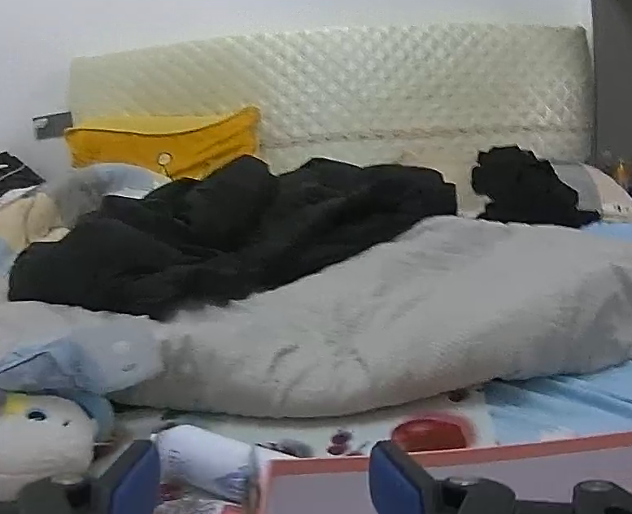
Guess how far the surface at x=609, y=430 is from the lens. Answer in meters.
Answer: Around 0.602m.
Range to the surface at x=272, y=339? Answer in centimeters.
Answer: Around 73.1cm.
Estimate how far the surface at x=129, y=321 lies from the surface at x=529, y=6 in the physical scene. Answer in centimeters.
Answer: Around 186.0cm.
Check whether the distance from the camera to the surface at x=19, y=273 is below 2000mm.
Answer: Yes.
